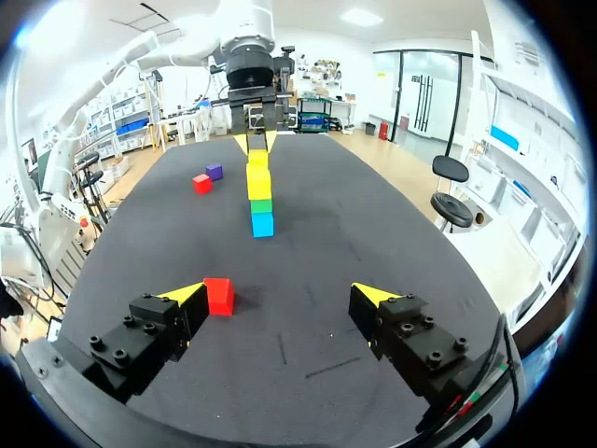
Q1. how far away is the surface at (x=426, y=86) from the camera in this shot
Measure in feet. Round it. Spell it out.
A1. Eight feet

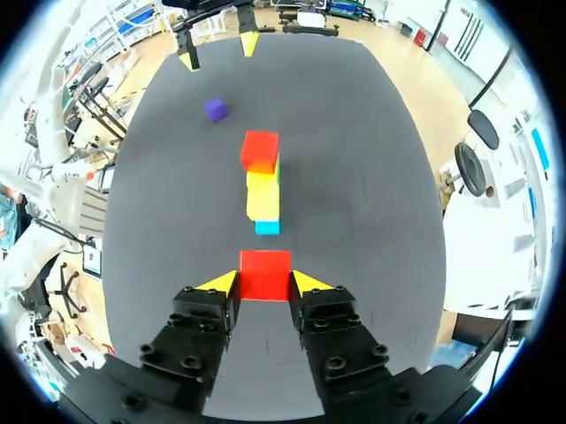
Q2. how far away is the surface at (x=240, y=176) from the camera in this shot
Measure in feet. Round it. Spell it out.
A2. One foot

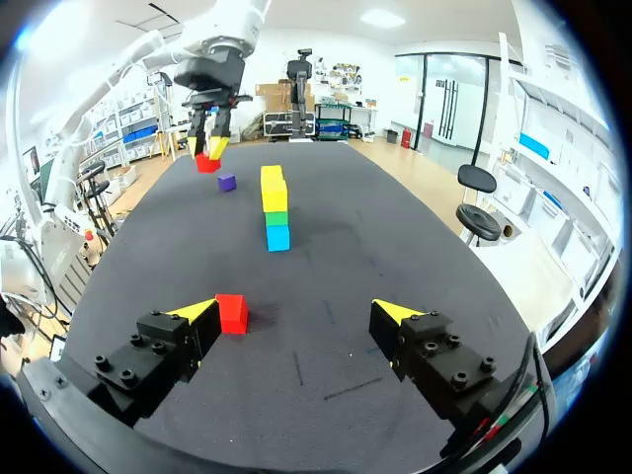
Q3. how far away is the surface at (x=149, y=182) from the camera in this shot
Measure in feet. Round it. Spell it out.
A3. Eight feet

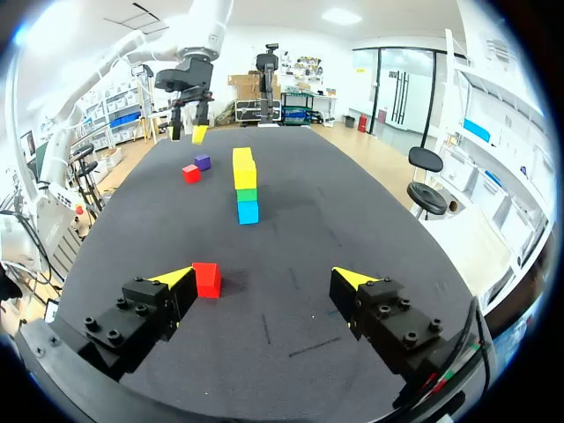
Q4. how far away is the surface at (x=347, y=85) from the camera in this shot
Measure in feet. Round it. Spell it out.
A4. Thirteen feet

